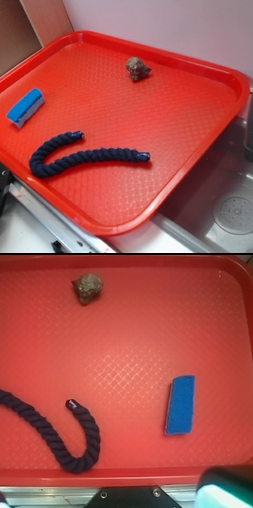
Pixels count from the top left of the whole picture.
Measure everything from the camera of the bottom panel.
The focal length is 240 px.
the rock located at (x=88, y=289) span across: 36 millimeters
